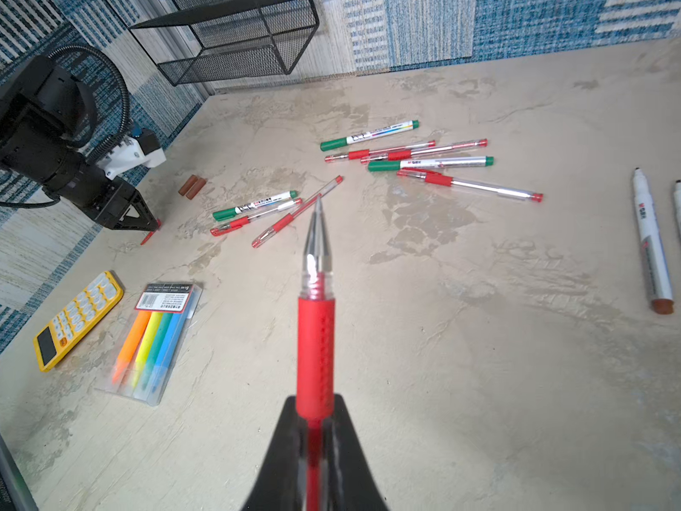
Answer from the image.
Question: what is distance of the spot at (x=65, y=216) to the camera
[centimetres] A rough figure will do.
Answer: 54 centimetres from the camera.

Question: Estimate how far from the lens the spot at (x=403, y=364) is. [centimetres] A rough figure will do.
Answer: It's roughly 26 centimetres from the lens.

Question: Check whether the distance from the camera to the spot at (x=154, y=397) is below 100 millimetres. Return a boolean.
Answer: false

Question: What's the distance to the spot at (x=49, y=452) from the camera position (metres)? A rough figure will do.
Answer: 0.32 metres.

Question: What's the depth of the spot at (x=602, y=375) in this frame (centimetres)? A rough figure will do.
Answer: About 22 centimetres.

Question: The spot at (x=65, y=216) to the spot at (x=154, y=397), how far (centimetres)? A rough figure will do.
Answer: Roughly 48 centimetres.

